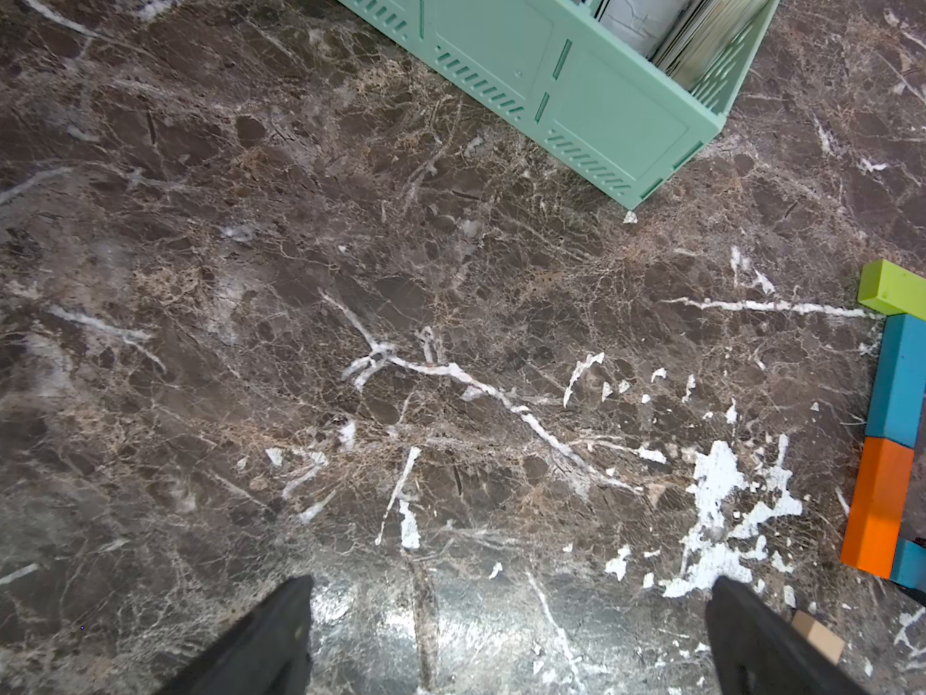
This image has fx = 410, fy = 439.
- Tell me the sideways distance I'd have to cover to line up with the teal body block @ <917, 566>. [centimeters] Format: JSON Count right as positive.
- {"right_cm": 28.3}
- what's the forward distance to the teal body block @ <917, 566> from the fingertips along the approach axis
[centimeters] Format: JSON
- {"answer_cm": 13.6}
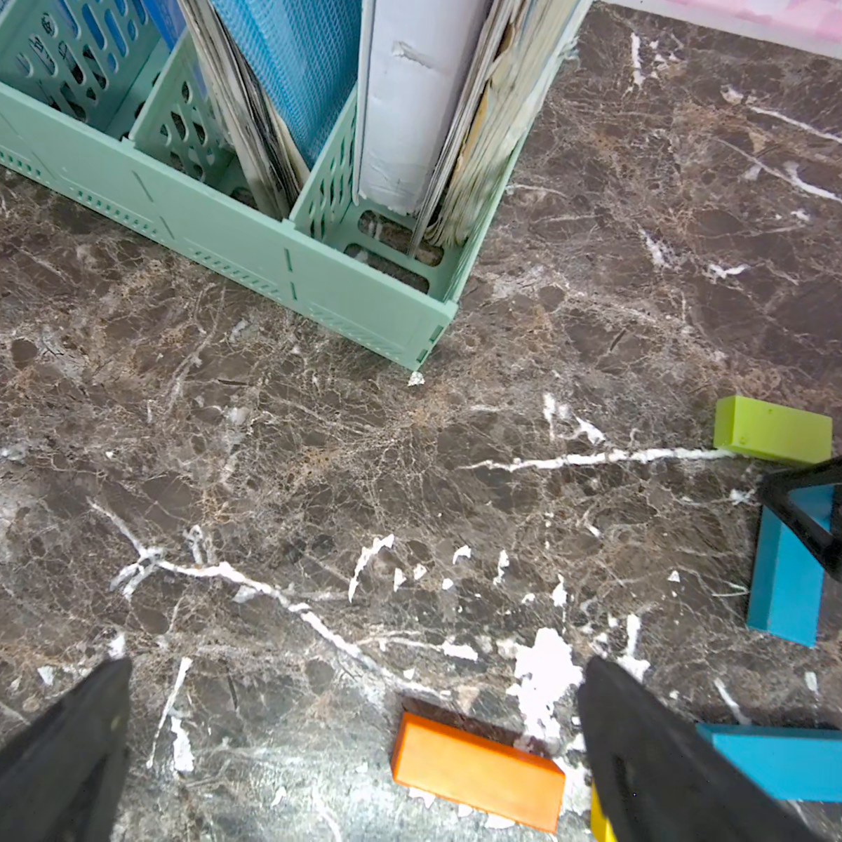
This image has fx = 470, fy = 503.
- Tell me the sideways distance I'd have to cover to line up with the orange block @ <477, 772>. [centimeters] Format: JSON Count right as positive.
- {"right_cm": 6.6}
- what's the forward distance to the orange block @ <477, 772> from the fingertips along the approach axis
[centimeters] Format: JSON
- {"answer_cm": 8.3}
